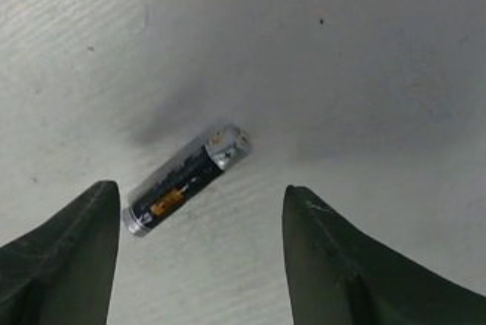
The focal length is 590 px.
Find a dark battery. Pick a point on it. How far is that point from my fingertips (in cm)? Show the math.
Where the fingertips would meet: at (198, 195), depth ~ 14.9 cm
Dark battery: at (211, 153), depth ~ 15.8 cm
Forward = object depth - fingertip depth = 15.8 - 14.9 = 0.9 cm
Right of the fingertips ~ 0.3 cm
Down from the fingertips ~ -1.0 cm
Distance = sqrt(forward**2 + right**2 + down**2) = sqrt(0.9**2 + 0.3**2 + (-1.0)**2) = 1.4 cm
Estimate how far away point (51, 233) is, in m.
0.104
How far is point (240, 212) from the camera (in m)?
0.170
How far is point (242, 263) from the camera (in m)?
0.177
